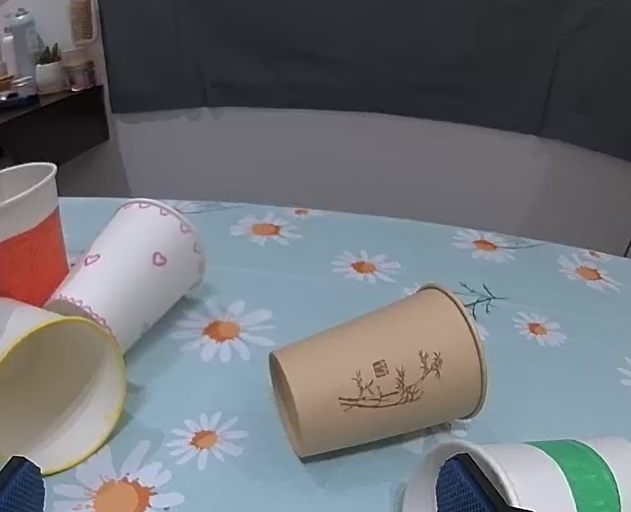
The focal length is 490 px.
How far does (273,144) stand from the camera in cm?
99.5

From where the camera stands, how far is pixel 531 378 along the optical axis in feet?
0.904

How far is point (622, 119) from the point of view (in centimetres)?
82.8

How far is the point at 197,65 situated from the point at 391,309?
876 millimetres

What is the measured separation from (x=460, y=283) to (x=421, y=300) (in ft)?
0.530

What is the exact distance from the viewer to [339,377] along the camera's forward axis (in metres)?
0.197

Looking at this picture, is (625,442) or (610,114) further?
(610,114)

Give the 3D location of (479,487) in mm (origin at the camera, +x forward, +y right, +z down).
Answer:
(94, 38, 48)

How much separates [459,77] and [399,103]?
131mm

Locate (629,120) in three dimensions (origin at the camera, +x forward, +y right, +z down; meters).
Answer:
(0.823, 0.652, -0.296)

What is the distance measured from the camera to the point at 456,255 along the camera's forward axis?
16.44 inches

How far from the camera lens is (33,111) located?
79.0 cm

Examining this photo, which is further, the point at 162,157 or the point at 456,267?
the point at 162,157

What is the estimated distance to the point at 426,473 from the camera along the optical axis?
169 millimetres

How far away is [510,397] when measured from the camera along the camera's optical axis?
0.852ft

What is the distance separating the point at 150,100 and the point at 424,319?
3.123 ft

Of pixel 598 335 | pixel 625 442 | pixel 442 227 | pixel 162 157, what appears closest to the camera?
pixel 625 442

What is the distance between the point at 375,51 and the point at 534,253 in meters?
0.592

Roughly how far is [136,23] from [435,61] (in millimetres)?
614

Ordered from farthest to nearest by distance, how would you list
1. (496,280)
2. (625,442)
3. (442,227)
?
(442,227) → (496,280) → (625,442)

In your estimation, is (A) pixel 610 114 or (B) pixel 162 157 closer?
(A) pixel 610 114

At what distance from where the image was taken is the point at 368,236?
440 mm

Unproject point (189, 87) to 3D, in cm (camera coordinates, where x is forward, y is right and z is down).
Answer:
(96.8, -25.2, -36.3)
